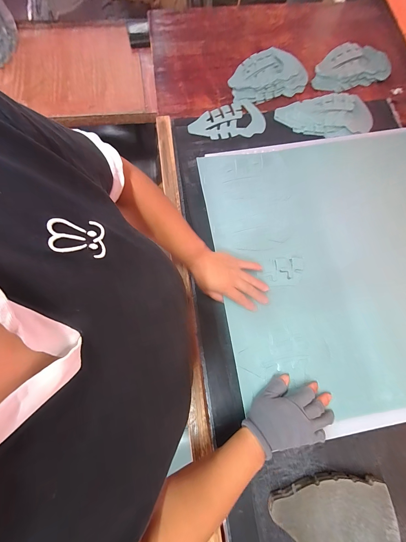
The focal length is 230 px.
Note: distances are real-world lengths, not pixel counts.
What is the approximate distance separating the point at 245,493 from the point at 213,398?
0.150 meters

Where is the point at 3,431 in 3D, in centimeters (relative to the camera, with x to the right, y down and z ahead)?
(-10.1, 8.2, 11.7)

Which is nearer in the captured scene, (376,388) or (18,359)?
(18,359)

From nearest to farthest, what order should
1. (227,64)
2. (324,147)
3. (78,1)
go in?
1. (324,147)
2. (227,64)
3. (78,1)

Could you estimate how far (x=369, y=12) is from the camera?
2.321 ft

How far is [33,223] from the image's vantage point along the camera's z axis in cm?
14.6

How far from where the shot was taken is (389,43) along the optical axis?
0.666m

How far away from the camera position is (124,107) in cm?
84.8

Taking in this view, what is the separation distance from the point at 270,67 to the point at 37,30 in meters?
1.020

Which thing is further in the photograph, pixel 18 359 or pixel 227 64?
pixel 227 64

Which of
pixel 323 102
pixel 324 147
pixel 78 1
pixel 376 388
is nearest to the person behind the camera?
pixel 376 388

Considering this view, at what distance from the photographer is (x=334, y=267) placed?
1.499 feet

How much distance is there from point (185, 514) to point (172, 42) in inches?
40.90

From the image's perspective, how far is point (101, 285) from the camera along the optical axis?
17.3 cm

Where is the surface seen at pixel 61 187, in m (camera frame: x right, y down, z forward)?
(-0.103, -0.060, 0.167)

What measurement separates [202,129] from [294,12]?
527 mm

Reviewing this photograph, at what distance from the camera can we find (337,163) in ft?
1.713

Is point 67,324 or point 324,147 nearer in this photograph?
point 67,324

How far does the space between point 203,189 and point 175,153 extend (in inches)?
5.36

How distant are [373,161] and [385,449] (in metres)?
0.583

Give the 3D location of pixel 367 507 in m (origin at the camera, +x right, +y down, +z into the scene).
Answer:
(0.259, 0.372, 0.361)

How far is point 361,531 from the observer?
13.91 inches

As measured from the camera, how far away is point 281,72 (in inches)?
23.81
